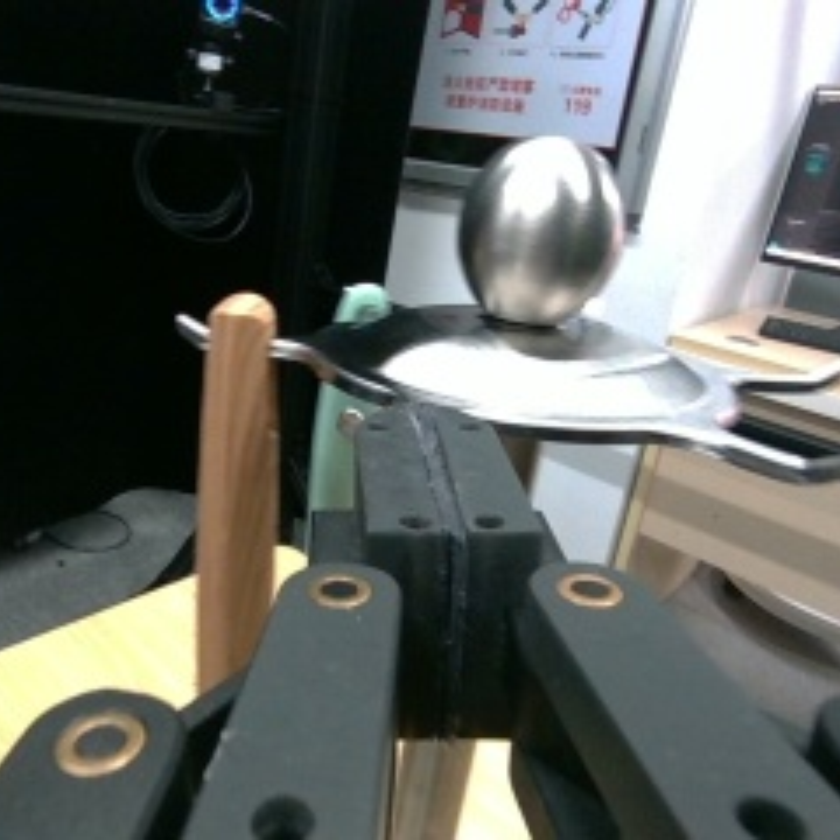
> Measure the width of the can from the image.
Not in the image
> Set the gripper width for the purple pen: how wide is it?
No purple pen in view
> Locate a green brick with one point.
Green brick not visible
> At which pixel can you see a steel ball, and how far away, in m?
<544, 208>, 0.136 m
